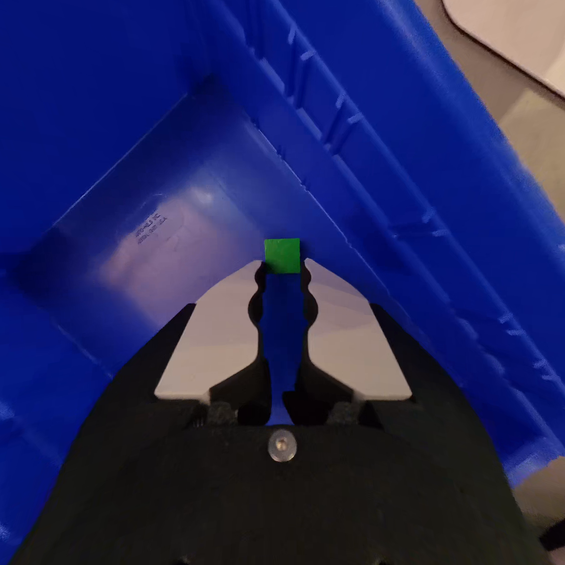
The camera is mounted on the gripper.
Compute the depth of the spot at (472, 126) in camera coordinates. around 52 mm
please estimate depth for the spot at (24, 323) around 143 mm
how about the spot at (248, 215), is it farther than 300 mm from the camera
Reply YES or NO. NO
i need the depth for the spot at (37, 482) around 109 mm
